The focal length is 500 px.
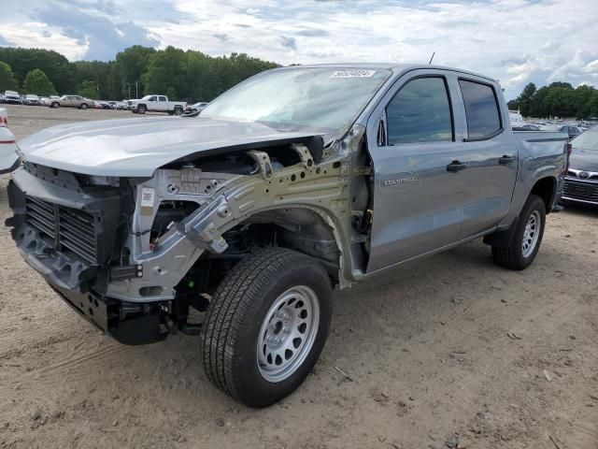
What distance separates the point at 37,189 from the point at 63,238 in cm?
33

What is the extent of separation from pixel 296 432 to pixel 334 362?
805mm

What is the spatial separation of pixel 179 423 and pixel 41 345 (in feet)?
4.44

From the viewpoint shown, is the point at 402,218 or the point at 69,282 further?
the point at 402,218

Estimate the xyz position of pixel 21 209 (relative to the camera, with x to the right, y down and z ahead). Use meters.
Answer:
(-1.77, -0.10, 3.17)

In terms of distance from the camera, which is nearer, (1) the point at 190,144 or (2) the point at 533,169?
(1) the point at 190,144

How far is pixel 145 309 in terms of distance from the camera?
2.59 meters

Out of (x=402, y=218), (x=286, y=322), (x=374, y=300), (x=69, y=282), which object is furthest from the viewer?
(x=374, y=300)

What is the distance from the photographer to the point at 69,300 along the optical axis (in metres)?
2.88

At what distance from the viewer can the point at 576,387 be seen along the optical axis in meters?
3.37

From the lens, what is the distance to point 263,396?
2838 mm

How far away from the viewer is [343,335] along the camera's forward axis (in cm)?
390

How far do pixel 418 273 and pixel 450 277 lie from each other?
0.35m

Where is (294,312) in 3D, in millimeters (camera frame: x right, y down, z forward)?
(-26, 543, 3064)

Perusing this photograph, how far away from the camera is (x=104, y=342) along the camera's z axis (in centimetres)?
356

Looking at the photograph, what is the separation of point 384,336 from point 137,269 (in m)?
2.21

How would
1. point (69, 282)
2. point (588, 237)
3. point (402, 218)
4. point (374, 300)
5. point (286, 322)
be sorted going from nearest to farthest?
point (69, 282)
point (286, 322)
point (402, 218)
point (374, 300)
point (588, 237)

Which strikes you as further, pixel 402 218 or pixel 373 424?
pixel 402 218

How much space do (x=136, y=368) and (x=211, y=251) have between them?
128cm

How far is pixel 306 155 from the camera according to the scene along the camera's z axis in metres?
2.93

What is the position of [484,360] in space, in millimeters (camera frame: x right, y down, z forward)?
(1356, 994, 3645)

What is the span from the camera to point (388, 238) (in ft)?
11.7

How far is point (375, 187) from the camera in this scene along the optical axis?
332cm
